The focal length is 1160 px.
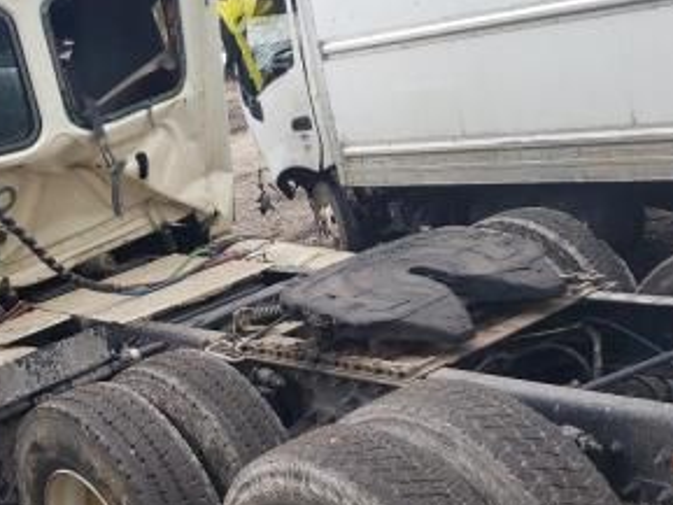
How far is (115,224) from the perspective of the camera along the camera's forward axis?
5.78m

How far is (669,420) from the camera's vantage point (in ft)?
9.32

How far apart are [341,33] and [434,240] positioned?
3711 mm

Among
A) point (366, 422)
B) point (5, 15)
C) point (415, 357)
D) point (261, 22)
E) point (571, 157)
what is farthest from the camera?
point (261, 22)

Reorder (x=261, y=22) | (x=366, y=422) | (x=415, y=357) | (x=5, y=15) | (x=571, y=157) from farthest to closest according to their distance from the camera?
(x=261, y=22), (x=571, y=157), (x=5, y=15), (x=415, y=357), (x=366, y=422)

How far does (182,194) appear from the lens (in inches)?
232

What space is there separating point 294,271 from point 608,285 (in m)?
1.53

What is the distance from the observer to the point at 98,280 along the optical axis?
5.60 m

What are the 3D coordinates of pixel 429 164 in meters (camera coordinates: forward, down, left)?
(7.39, -0.55, -0.59)

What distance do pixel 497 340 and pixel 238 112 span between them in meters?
19.5

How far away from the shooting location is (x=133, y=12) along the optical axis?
5.73 metres

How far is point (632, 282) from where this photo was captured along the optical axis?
4.51m

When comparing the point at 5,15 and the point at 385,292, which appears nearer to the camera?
the point at 385,292

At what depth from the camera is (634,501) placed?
301 cm

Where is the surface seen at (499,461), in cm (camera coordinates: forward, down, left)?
(269, 49, -38)

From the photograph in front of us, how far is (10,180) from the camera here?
17.7 ft

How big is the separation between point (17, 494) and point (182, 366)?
1154mm

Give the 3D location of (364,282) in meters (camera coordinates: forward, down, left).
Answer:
(3.75, 0.10, -0.09)

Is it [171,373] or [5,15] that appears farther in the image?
[5,15]

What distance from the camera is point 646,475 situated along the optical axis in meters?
2.94

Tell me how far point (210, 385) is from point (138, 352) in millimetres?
792

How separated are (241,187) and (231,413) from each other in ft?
36.8
